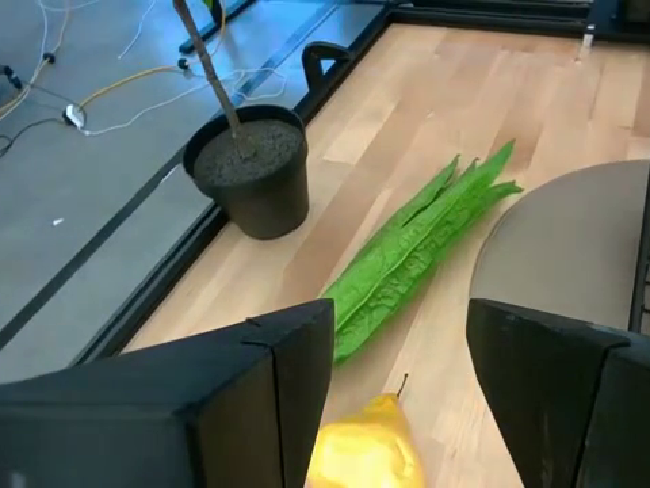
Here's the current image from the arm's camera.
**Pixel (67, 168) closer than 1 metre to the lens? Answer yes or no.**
No.

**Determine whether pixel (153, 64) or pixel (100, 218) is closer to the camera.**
Pixel (100, 218), I think.

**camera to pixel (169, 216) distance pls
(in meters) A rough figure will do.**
Pixel (169, 216) sits about 2.0 metres away.

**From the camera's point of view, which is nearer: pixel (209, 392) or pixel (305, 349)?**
That's pixel (209, 392).

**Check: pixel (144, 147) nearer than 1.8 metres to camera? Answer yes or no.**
No.

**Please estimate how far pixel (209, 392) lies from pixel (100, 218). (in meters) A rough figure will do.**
I'd say 2.2 metres.

